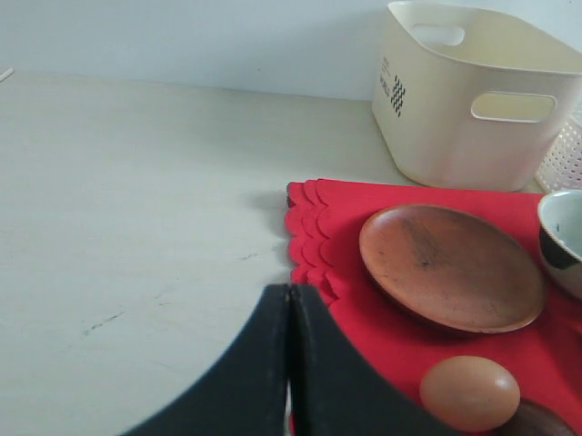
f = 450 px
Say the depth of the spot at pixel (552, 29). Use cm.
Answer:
60.9 cm
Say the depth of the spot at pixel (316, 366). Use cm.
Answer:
7.8 cm
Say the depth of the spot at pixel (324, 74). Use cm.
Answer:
64.0 cm
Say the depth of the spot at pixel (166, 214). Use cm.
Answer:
41.2 cm
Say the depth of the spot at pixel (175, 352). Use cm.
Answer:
29.9 cm
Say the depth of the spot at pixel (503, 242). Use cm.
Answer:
39.3 cm
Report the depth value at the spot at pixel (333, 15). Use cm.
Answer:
59.2 cm
